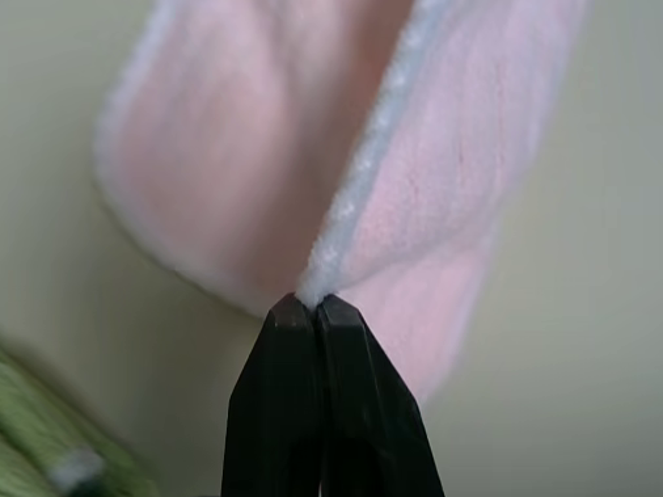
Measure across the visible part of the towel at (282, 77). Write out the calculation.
Real size: about 15.8 cm
Endpoints: (148, 25), (524, 171)
Size in the image = sqrt((524 - 148)^2 + (171 - 25)^2) = 403 px
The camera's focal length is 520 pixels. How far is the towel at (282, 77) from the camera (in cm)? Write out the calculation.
Distance from the camera = focal length * real size / size in the image = 520 * 15.8 / 403 = 20.4 cm
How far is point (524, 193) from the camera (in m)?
0.202
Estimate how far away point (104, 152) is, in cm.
20.5
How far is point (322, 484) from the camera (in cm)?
8.2
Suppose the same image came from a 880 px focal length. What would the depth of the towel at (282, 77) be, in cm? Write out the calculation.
Distance from the camera = focal length * real size / size in the image = 880 * 15.8 / 403 = 34.5 cm
